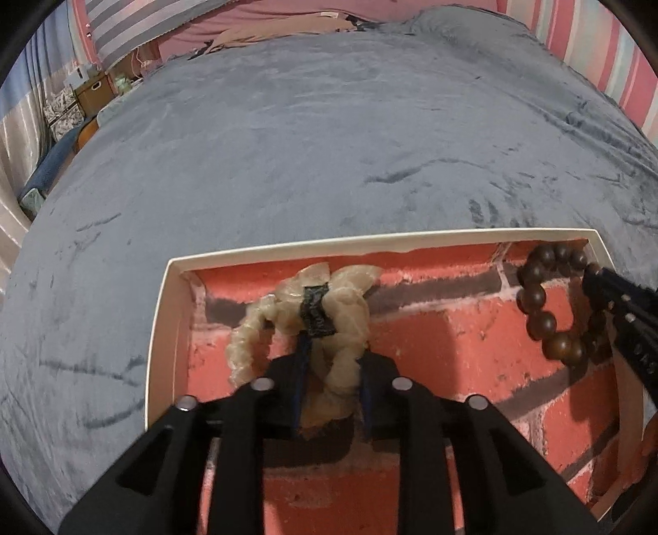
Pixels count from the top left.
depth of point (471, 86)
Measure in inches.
13.7in.

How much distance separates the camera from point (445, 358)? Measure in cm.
12.4cm.

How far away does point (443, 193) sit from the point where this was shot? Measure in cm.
18.3cm.

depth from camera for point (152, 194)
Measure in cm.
20.9cm.

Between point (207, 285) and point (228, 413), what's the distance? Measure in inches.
3.8in.

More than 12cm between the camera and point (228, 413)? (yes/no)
No.

